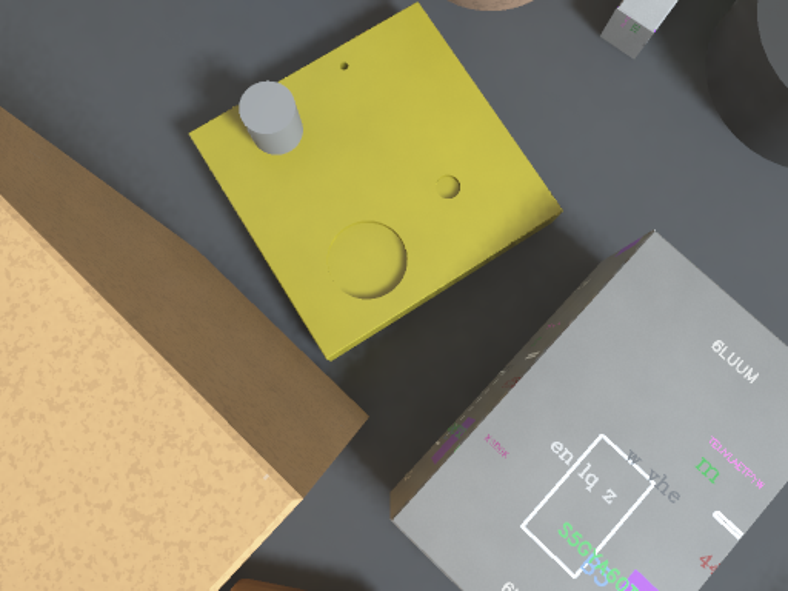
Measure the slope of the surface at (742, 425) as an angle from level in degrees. Approximately 0 degrees
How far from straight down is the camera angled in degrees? Approximately 9 degrees
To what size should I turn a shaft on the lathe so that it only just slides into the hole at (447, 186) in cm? Approximately 1.2 cm
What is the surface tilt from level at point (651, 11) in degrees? Approximately 0 degrees
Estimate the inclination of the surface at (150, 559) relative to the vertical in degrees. Approximately 90 degrees
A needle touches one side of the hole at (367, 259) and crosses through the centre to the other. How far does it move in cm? Approximately 3.9 cm
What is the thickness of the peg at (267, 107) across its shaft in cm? Approximately 2.6 cm
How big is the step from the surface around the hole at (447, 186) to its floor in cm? Approximately 0.3 cm
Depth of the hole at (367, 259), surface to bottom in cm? Approximately 0.4 cm
